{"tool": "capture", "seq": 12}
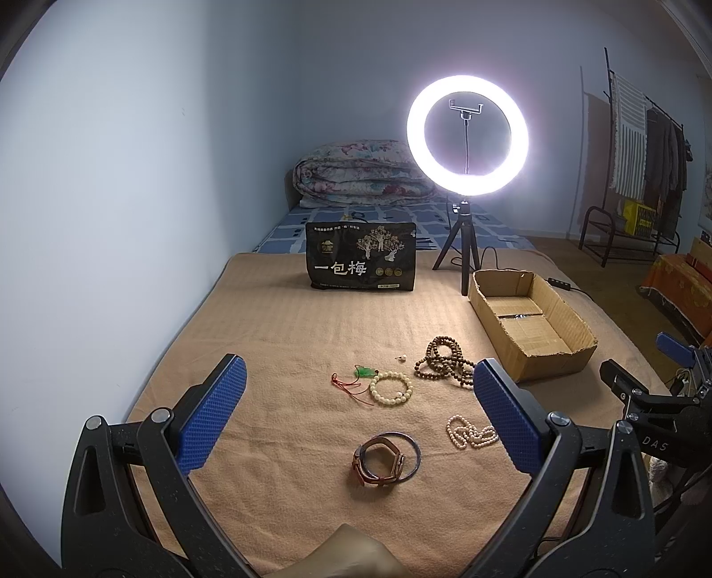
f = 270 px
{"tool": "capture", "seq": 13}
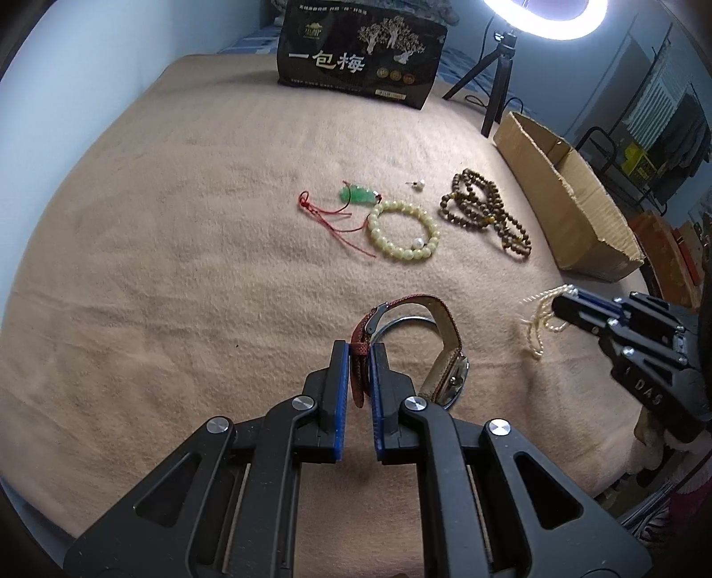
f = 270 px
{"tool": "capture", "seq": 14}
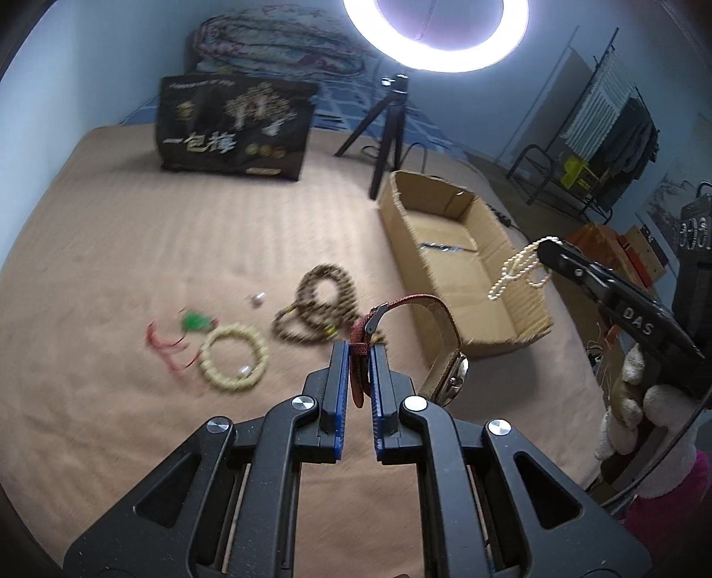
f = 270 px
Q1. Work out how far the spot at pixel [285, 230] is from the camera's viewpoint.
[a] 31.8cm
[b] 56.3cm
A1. [a]

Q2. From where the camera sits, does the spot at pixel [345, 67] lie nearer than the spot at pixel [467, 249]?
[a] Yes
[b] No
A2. [b]

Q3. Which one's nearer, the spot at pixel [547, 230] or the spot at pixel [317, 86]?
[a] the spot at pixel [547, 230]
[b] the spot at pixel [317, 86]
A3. [b]

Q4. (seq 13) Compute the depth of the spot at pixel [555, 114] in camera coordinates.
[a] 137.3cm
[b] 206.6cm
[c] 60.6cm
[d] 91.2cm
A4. [a]

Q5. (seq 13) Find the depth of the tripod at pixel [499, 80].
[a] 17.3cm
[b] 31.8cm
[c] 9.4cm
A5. [b]

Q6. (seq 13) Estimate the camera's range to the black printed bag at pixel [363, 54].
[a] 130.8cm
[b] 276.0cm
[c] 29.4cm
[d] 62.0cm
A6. [c]

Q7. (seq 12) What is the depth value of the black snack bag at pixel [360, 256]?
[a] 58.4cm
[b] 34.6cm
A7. [a]

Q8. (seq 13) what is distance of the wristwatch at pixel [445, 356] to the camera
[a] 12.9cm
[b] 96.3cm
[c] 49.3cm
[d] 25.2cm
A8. [a]

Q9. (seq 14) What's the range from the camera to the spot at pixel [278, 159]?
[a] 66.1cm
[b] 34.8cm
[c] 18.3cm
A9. [b]

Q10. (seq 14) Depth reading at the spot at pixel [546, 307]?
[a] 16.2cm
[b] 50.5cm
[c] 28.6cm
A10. [c]

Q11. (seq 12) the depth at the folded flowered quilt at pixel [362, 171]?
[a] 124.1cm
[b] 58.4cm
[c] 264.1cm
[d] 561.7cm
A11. [a]

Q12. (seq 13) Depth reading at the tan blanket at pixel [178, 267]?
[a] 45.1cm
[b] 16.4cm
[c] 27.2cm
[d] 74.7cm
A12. [b]

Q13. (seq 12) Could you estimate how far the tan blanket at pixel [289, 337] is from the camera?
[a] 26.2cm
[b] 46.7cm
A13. [b]

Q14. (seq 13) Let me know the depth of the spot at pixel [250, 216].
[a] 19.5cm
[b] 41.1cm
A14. [a]

